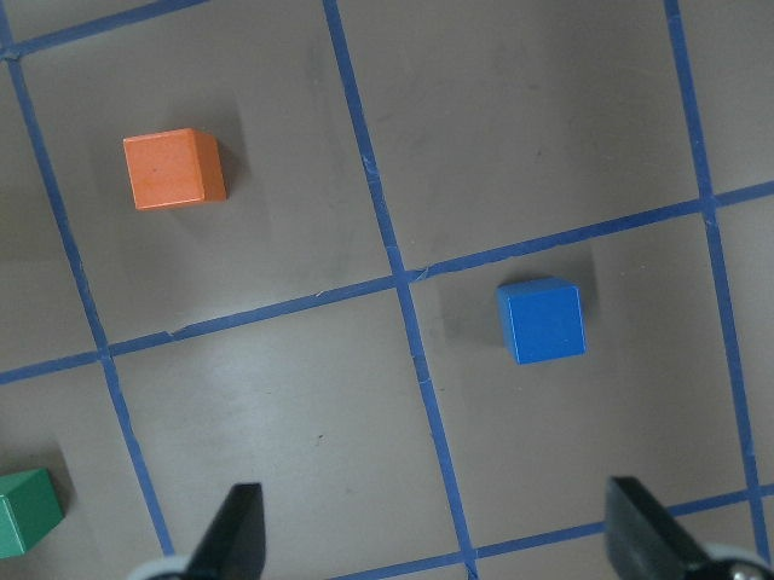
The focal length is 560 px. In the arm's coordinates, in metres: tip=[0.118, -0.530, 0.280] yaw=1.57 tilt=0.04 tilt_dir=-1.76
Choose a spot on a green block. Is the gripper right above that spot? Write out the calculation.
Green block: at (30, 512)
Spot straight below the gripper: (422, 333)
Offset right in the picture: about -0.313 m
Offset up in the picture: about -0.137 m
Picture right, in the arm's axes = (cos(yaw), sin(yaw)) = (cos(1.57), sin(1.57)) = (0.001, 1.000)
Picture up, in the arm's axes = (-sin(yaw), cos(yaw)) = (-1.000, 0.001)
Move = offset right * picture right + offset up * picture up = -0.313 * (0.001, 1.000) + (-0.137) * (-1.000, 0.001) = (0.137, -0.313) m
Goal = tip + move = (0.118, -0.530) + (0.137, -0.313) = (0.255, -0.843) m
Distance to move = sqrt(0.137^2 + (-0.313)^2) = 0.342 m
Lined up (within 0.02 m)? 0.342 >= 0.02, so no
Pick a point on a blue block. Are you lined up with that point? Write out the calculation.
Blue block: at (541, 317)
Spot straight below the gripper: (422, 333)
Offset right in the picture: about 0.081 m
Offset up in the picture: about 0.019 m
Picture right, in the arm's axes = (cos(yaw), sin(yaw)) = (cos(1.57), sin(1.57)) = (0.001, 1.000)
Picture up, in the arm's axes = (-sin(yaw), cos(yaw)) = (-1.000, 0.001)
Move = offset right * picture right + offset up * picture up = 0.081 * (0.001, 1.000) + 0.019 * (-1.000, 0.001) = (-0.019, 0.081) m
Goal = tip + move = (0.118, -0.530) + (-0.019, 0.081) = (0.099, -0.449) m
Distance to move = sqrt((-0.019)^2 + 0.081^2) = 0.083 m
Lined up (within 0.02 m)? 0.083 >= 0.02, so no
